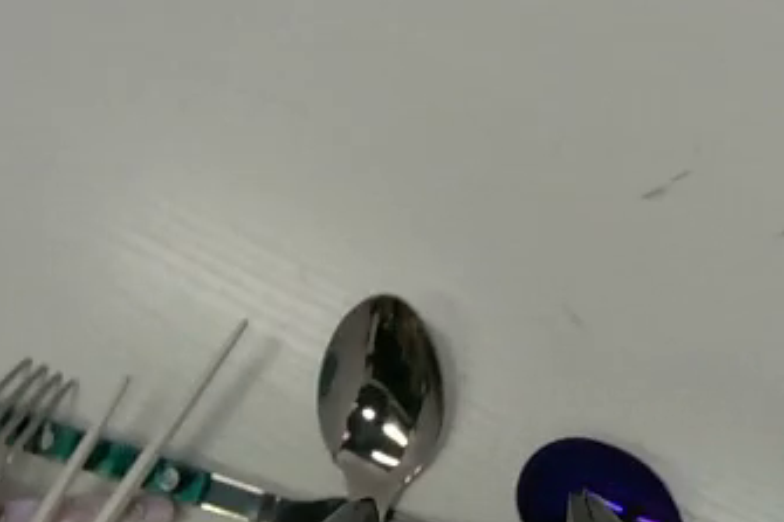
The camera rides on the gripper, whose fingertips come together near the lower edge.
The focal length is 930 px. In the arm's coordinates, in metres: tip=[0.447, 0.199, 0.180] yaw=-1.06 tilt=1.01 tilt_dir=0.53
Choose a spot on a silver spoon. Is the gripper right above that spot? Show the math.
Silver spoon: pixel (387, 389)
Spot straight below the gripper: (505, 517)
Error right in the image ≈ -0.035 m
Error up in the image ≈ 0.039 m
Image right, in the arm's axes = (cos(yaw), sin(yaw)) = (cos(-1.06), sin(-1.06)) = (0.489, -0.872)
Image up, in the arm's axes = (-sin(yaw), cos(yaw)) = (0.872, 0.489)
Move = error right * image right + error up * image up = -0.035 * (0.489, -0.872) + 0.039 * (0.872, 0.489) = (0.017, 0.050) m
Goal = tip + move = (0.447, 0.199) + (0.017, 0.050) = (0.464, 0.249) m
Distance to move = sqrt(0.017^2 + 0.050^2) = 0.053 m
Lined up (within 0.02 m)? 0.053 >= 0.02, so no
